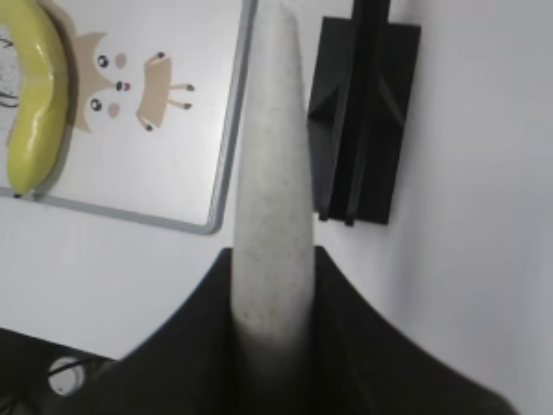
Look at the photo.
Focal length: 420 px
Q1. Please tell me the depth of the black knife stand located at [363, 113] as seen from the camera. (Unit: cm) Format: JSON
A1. {"result_cm": 22.3}

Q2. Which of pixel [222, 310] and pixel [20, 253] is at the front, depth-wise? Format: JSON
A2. {"result": "pixel [222, 310]"}

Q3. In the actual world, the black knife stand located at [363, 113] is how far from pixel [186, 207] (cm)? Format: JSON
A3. {"result_cm": 19.3}

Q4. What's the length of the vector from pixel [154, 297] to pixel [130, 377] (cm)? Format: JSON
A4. {"result_cm": 32.5}

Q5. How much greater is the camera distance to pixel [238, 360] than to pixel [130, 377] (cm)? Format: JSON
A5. {"result_cm": 2.3}

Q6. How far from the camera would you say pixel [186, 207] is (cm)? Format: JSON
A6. {"result_cm": 36.1}

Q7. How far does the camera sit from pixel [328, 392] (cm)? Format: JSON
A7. {"result_cm": 7.7}

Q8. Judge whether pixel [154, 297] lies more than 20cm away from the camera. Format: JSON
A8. {"result": true}

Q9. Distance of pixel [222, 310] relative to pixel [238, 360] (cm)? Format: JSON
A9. {"result_cm": 1.1}

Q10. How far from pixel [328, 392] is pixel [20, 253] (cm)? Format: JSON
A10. {"result_cm": 39.8}

